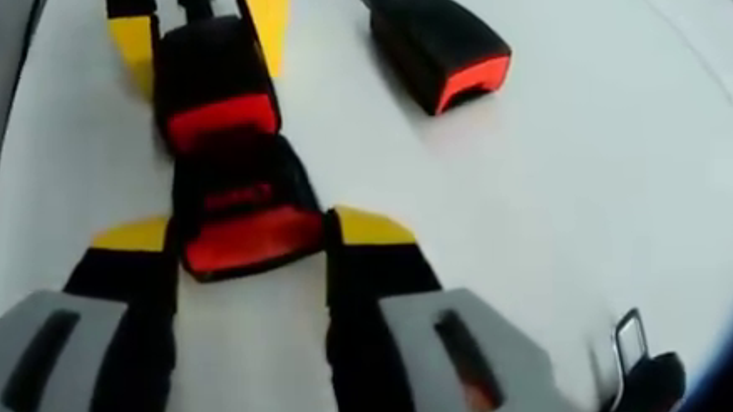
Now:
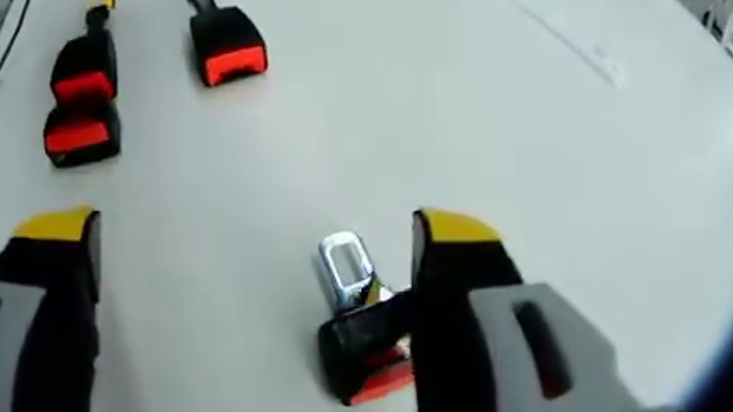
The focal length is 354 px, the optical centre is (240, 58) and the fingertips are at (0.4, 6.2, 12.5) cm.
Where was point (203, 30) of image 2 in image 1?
[415, 27]
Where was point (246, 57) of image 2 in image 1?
[491, 71]
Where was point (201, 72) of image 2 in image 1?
[417, 90]
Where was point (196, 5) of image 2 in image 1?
out of view
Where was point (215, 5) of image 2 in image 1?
out of view
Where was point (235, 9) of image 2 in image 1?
out of view
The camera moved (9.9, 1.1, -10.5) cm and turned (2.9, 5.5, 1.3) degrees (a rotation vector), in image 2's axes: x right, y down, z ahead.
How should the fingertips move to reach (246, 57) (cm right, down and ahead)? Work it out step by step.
In image 1: (491, 71)
Lens distortion: too large to triangulate
Depth by eye ≈ 25.1 cm
Right of the camera = (x − centre x) × depth / focal length = (246 − 240) × 25.1 / 354 = 0.4 cm
Down from the camera = (y − centre y) × depth / focal length = (57 − 58) × 25.1 / 354 = -0.1 cm
Offset = (right, down, depth) − fingertips = (0.4, -0.1, 25.1) − (0.4, 6.2, 12.5) = (0.0, -6.3, 12.6) cm
Would the fingertips close on that exact spot? no
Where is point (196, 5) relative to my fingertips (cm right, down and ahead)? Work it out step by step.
In image 1: out of view, so can't triangulate
Depth by eye ≈ 34.1 cm
Right of the camera = (x − centre x) × depth / focal length = (196 − 240) × 34.1 / 354 = -4.2 cm
Down from the camera = (y − centre y) × depth / focal length = (5 − 58) × 34.1 / 354 = -5.1 cm
Offset = (right, down, depth) − fingertips = (-4.2, -5.1, 34.1) − (0.4, 6.2, 12.5) = (-4.6, -11.3, 21.6) cm
Would the fingertips close on that exact spot? no
